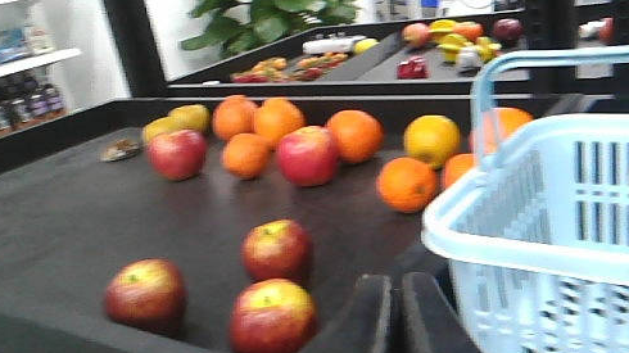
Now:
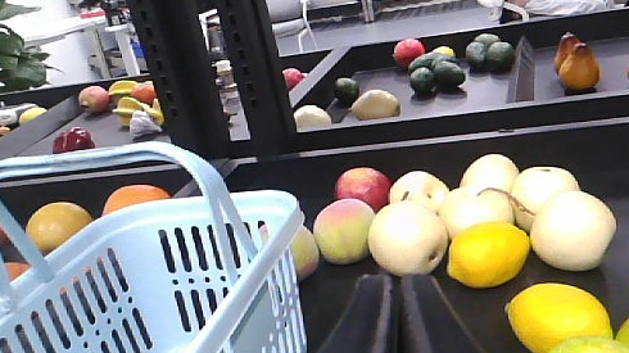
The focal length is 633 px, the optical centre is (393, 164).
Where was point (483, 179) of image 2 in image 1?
out of view
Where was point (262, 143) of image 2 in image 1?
[623, 81]
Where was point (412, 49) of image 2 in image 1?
out of view
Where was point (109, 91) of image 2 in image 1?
[429, 29]
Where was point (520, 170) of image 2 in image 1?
out of view
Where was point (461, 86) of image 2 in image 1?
out of view
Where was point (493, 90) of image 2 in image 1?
out of view
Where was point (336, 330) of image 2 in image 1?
on the gripper
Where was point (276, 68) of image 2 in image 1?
out of view
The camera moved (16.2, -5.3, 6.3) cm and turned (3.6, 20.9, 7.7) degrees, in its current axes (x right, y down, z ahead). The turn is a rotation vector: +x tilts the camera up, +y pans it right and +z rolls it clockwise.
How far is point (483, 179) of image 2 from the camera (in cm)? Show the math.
In image 1: out of view, so can't triangulate
Depth by eye ≈ 75.6 cm
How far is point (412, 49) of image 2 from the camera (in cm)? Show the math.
In image 1: out of view, so can't triangulate
Depth by eye ≈ 157.3 cm
